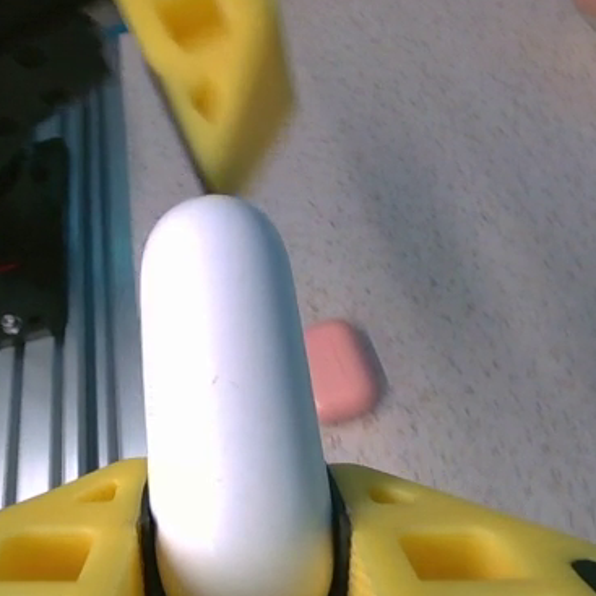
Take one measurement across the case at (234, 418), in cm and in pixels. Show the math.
True size ≈ 2.0 cm
Opposite edges: (146, 423), (316, 414)
Apparent size = √((316 - 146)² + (423 - 414)²) = 170 px
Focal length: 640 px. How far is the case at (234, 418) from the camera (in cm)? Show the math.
Depth = focal length × true size / apparent size = 640 × 2.0 / 170 = 7.5 cm
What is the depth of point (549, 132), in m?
0.443
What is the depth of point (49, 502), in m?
0.076
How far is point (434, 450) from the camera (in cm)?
33.5
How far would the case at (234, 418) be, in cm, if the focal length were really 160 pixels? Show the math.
Depth = focal length × true size / apparent size = 160 × 2.0 / 170 = 1.9 cm
